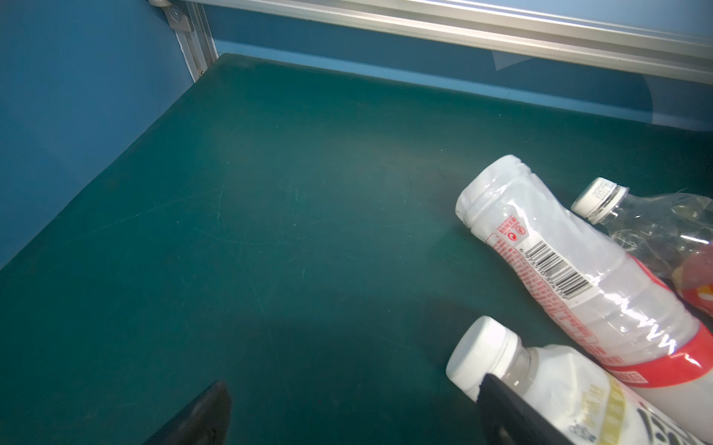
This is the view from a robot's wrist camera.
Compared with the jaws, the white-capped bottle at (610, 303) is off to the right.
